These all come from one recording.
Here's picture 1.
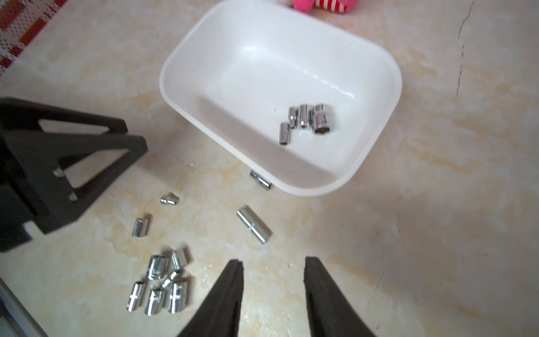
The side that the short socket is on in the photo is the left.
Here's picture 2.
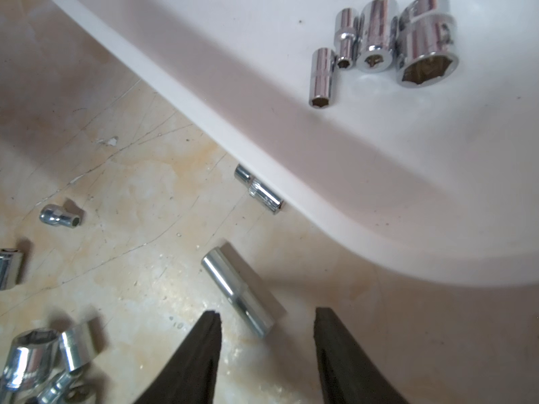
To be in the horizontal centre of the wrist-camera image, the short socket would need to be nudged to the left.
